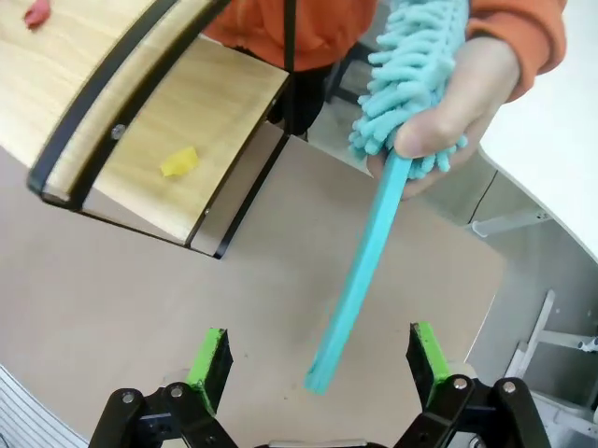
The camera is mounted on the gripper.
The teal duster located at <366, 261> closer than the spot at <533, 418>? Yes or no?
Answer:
no
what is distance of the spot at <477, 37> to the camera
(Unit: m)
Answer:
approx. 0.15 metres
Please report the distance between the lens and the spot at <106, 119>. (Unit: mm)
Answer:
approx. 119 millimetres
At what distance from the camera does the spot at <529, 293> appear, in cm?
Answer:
approx. 138 centimetres
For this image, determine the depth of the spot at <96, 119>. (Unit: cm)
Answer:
approx. 12 centimetres
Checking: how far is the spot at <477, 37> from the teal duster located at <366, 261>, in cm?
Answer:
approx. 15 centimetres
